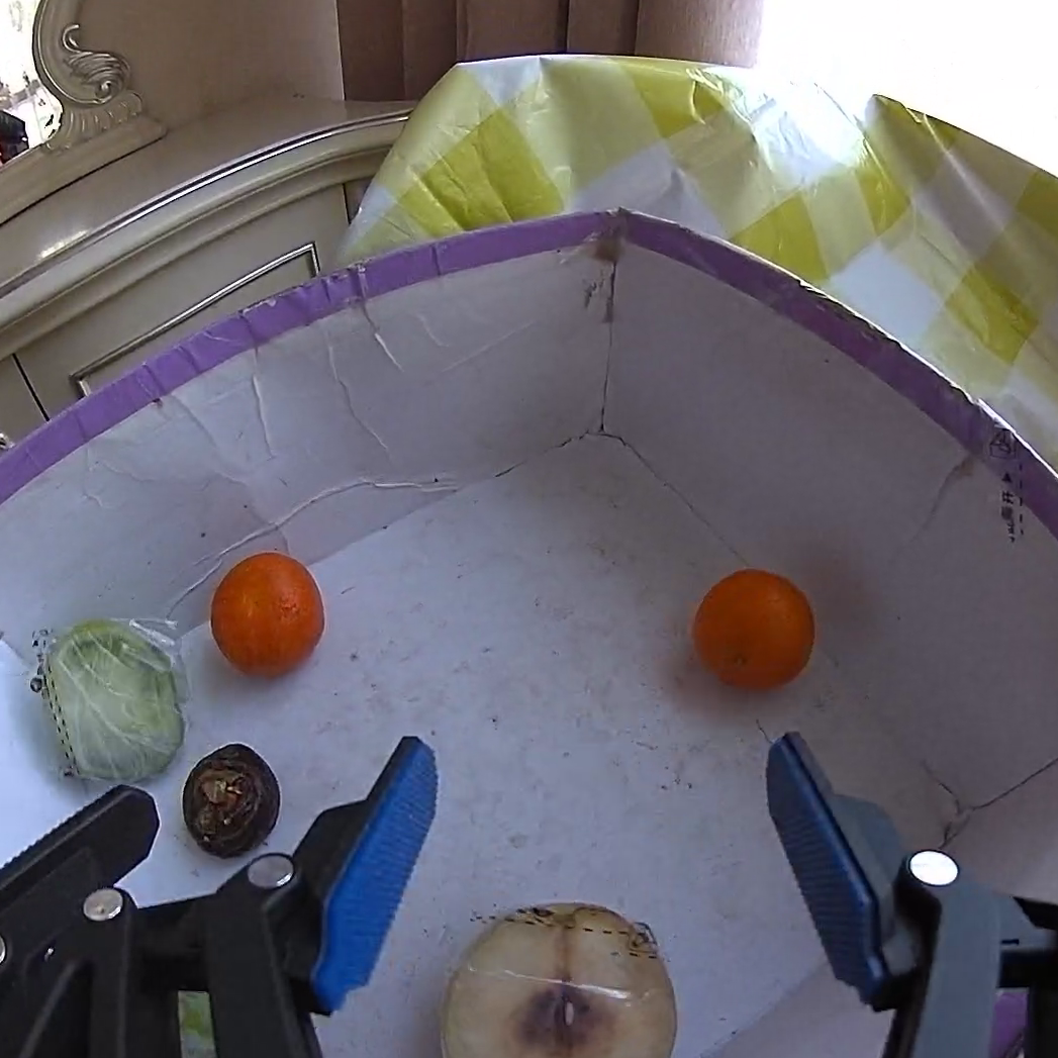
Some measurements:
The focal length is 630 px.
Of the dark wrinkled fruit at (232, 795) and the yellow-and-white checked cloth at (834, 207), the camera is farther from the yellow-and-white checked cloth.
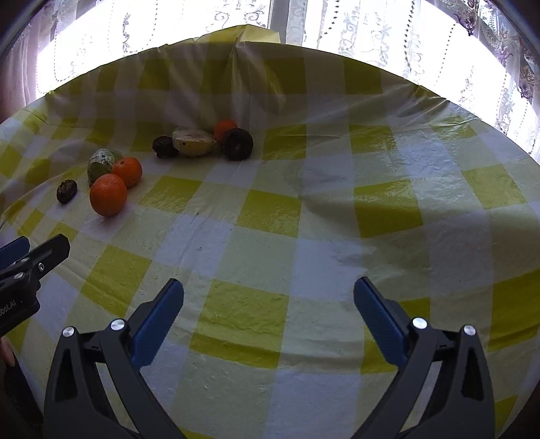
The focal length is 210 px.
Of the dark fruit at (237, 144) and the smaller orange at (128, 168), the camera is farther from the dark fruit.
